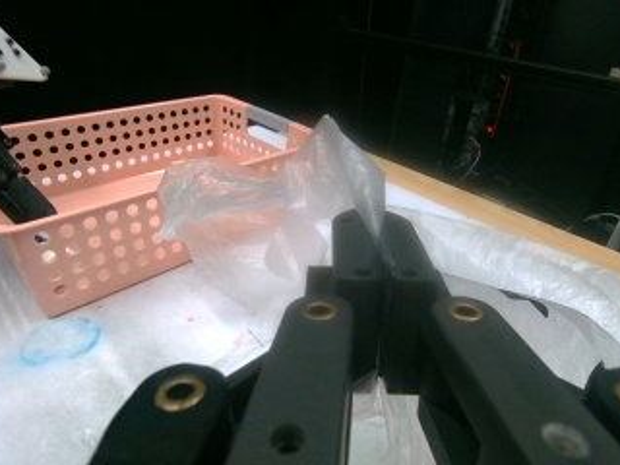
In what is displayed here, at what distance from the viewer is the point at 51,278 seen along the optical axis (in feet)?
0.99

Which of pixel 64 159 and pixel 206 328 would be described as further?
pixel 64 159

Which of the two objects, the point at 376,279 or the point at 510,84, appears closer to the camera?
the point at 376,279

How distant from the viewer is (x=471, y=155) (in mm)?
1867

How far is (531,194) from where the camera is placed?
1.74 metres

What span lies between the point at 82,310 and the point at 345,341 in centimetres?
31.4

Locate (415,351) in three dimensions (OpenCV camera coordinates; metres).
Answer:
(0.020, 0.023, 0.080)

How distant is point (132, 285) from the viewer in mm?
348

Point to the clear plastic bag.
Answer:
[264,198]

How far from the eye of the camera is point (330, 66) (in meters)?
1.46

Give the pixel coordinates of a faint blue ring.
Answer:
(61,341)

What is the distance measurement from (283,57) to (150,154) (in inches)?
41.06

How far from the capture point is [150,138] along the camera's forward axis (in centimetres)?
51.0

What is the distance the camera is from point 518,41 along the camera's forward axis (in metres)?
1.73

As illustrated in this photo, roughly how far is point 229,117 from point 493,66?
797mm

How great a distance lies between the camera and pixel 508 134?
5.919 feet

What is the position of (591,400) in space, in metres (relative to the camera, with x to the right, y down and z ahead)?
(0.039, 0.023, 0.056)

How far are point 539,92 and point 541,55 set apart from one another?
185 mm

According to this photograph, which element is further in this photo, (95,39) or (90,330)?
(95,39)
